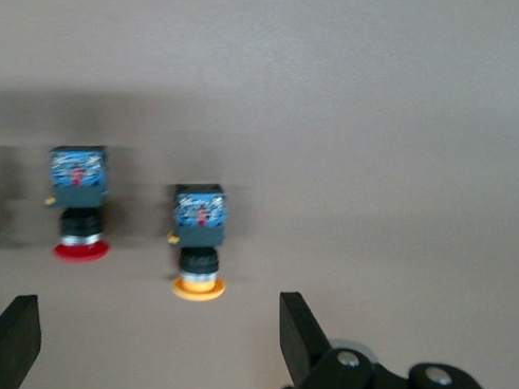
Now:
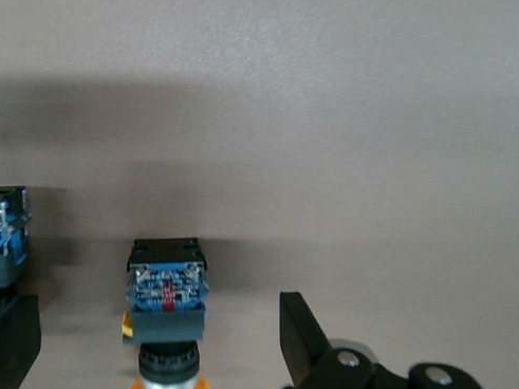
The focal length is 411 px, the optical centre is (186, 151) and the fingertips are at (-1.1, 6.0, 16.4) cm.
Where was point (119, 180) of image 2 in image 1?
[168, 142]
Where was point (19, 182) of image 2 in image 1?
[102, 143]
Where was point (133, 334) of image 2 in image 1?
[177, 241]
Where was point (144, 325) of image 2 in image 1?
[184, 235]
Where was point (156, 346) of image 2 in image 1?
[191, 249]
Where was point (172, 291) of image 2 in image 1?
[203, 213]
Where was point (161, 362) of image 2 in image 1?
[194, 260]
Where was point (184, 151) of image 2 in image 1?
[211, 126]
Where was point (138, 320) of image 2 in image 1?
[181, 232]
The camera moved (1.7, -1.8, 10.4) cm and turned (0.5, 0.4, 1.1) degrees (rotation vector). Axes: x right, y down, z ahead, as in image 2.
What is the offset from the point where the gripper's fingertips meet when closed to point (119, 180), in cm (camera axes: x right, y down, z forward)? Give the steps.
Same point in image 1: (168, 142)
Lens distortion: small
With the camera's turn undone = (168, 142) rotated by (-0.5, -0.4, -1.1) degrees = (165, 146)
Shift in x = 165 - 119 = 46 px
Pixels from centre = 165 - 186 = -21 px
Depth = (focal length * move right - pixels from centre * move ahead) / shift = (411 * 1.7 - (-21) * 10.4) / 46 = (698.7 - (-218.4)) / 46 = 917.1 / 46 = 19.9 cm
Right of the camera = (x - centre x) * depth / focal length = (119 - 186) * 19.9 / 411 = -3.2 cm
Down from the camera = (y - centre y) * depth / focal length = (180 - 151) * 19.9 / 411 = 1.4 cm
Offset = (right, down, depth) - fingertips = (-3.2, 1.4, 19.9) - (-1.1, 6.0, 16.4) = (-2.1, -4.6, 3.5) cm
Between the fingers? no
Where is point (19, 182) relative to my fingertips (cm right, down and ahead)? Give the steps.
Same point in image 1: (102, 143)
Lens distortion: small
With the camera's turn undone = (102, 143) rotated by (-0.5, -0.4, -1.1) degrees = (99, 148)
Shift in x = 99 - 19 = 80 px
Pixels from centre = 99 - 186 = -87 px
Depth = (focal length * move right - pixels from centre * move ahead) / shift = (411 * 1.7 - (-87) * 10.4) / 80 = (698.7 - (-904.8)) / 80 = 1603.5 / 80 = 20.0 cm
Right of the camera = (x - centre x) * depth / focal length = (19 - 186) * 20.0 / 411 = -8.1 cm
Down from the camera = (y - centre y) * depth / focal length = (182 - 151) * 20.0 / 411 = 1.5 cm
Offset = (right, down, depth) - fingertips = (-8.1, 1.5, 20.0) - (-1.1, 6.0, 16.4) = (-7.0, -4.5, 3.6) cm
Between the fingers? no
